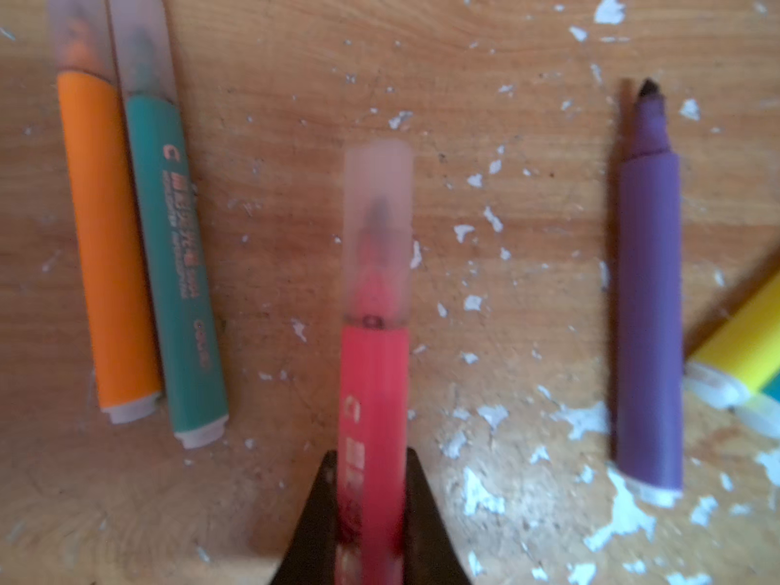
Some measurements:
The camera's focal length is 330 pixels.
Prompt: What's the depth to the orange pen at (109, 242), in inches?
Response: Roughly 3.8 inches.

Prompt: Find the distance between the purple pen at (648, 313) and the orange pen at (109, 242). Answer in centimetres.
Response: Roughly 16.2 centimetres.

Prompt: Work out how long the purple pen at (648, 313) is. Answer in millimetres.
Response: Roughly 120 millimetres.

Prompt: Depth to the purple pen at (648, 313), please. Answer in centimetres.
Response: Roughly 10.0 centimetres.

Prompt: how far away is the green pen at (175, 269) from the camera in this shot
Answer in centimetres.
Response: Roughly 9.8 centimetres.

